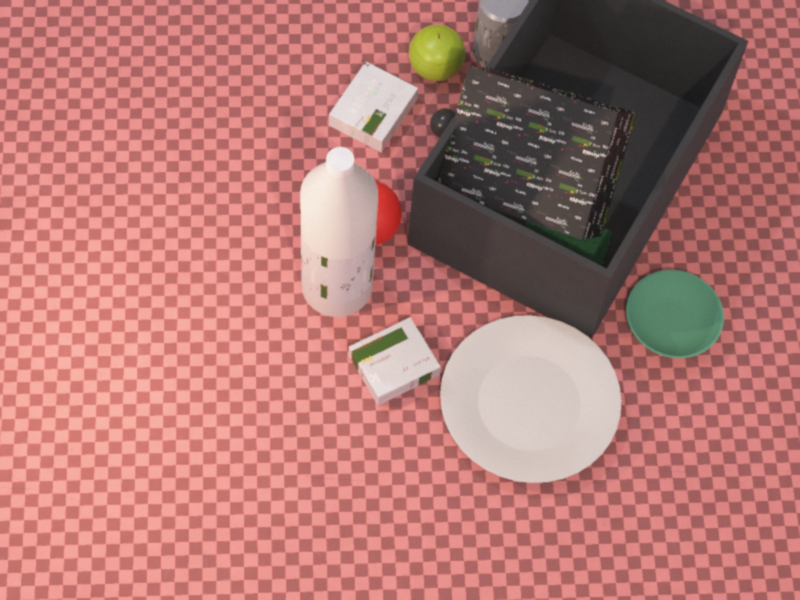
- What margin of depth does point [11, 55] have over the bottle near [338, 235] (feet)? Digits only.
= 1.1
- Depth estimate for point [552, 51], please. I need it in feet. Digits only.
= 8.3
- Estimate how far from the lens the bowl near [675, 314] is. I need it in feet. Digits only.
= 7.8
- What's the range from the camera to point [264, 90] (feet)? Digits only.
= 8.2
